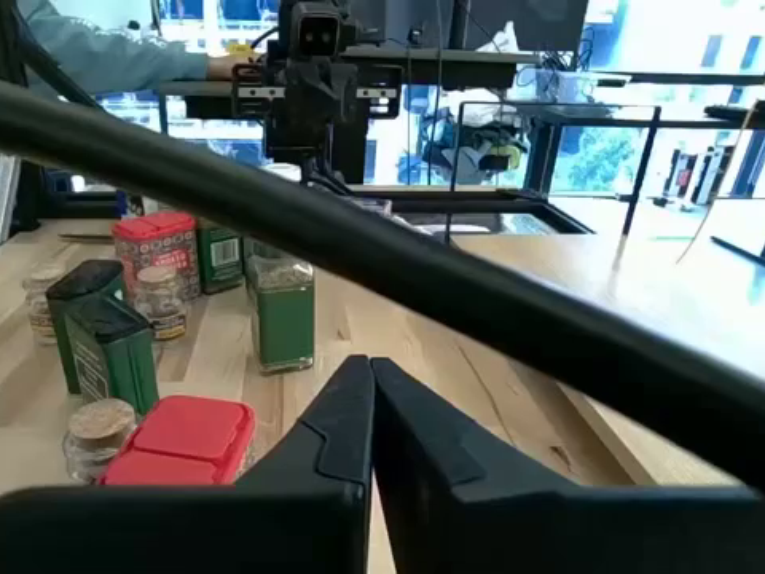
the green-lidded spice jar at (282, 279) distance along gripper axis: 24.4 centimetres
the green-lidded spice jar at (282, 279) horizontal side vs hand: left
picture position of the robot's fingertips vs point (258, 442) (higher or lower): higher
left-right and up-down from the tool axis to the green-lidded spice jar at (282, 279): left by 3.9 centimetres and down by 6.4 centimetres
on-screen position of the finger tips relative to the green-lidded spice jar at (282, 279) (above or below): below
